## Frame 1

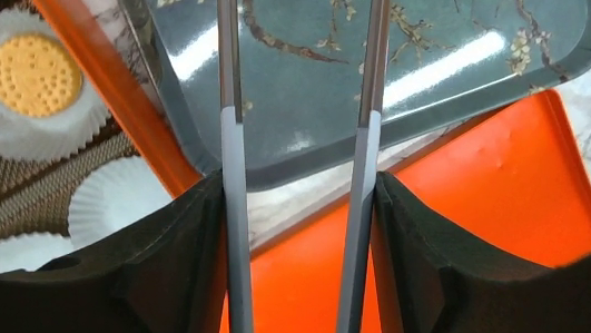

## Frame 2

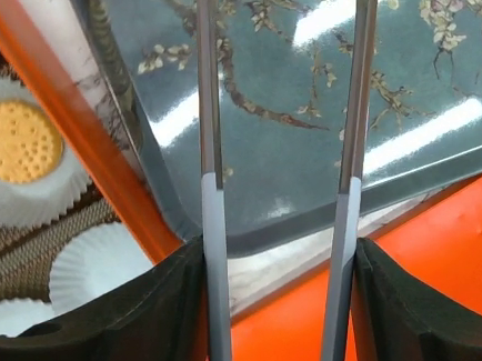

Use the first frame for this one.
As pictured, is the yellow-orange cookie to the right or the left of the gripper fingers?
left
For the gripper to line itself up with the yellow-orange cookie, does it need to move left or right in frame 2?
left
